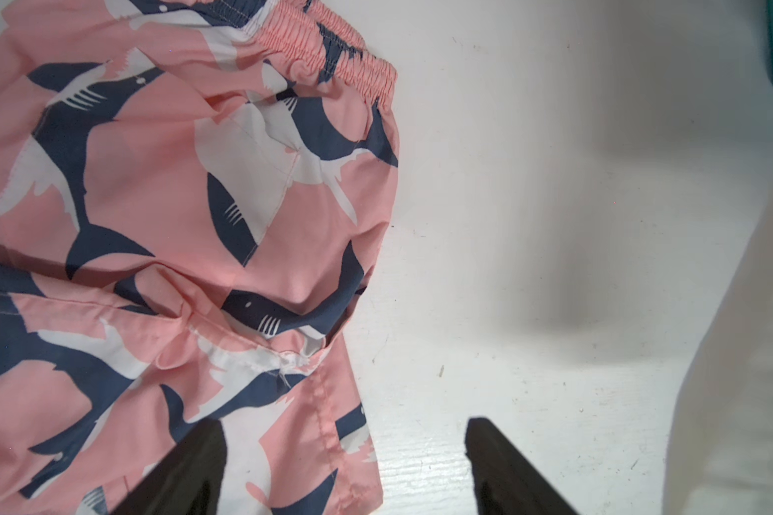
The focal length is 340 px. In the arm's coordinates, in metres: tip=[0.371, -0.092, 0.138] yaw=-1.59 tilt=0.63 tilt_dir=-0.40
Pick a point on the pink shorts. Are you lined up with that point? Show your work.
Pink shorts: at (135, 175)
Spot straight below the gripper: (302, 357)
Gap right in the picture ≈ -0.085 m
Gap up in the picture ≈ 0.090 m
Picture right, in the arm's axes = (cos(yaw), sin(yaw)) = (cos(-1.59), sin(-1.59)) = (-0.019, -1.000)
Picture up, in the arm's axes = (-sin(yaw), cos(yaw)) = (1.000, -0.019)
Move = gap right × picture right + gap up × picture up = -0.085 × (-0.019, -1.000) + 0.090 × (1.000, -0.019) = (0.092, 0.083) m
Goal = tip + move = (0.371, -0.092) + (0.092, 0.083) = (0.463, -0.009) m
Distance to move = √(0.092² + 0.083²) = 0.124 m
Lined up (within 0.02 m)? 0.124 ≥ 0.02, so no
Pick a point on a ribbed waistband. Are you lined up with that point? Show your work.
Ribbed waistband: at (301, 30)
Spot straight below the gripper: (302, 357)
Gap right in the picture ≈ -0.004 m
Gap up in the picture ≈ 0.175 m
Picture right, in the arm's axes = (cos(yaw), sin(yaw)) = (cos(-1.59), sin(-1.59)) = (-0.019, -1.000)
Picture up, in the arm's axes = (-sin(yaw), cos(yaw)) = (1.000, -0.019)
Move = gap right × picture right + gap up × picture up = -0.004 × (-0.019, -1.000) + 0.175 × (1.000, -0.019) = (0.175, 0.001) m
Goal = tip + move = (0.371, -0.092) + (0.175, 0.001) = (0.546, -0.091) m
Distance to move = √(0.175² + 0.001²) = 0.175 m
Lined up (within 0.02 m)? 0.175 ≥ 0.02, so no
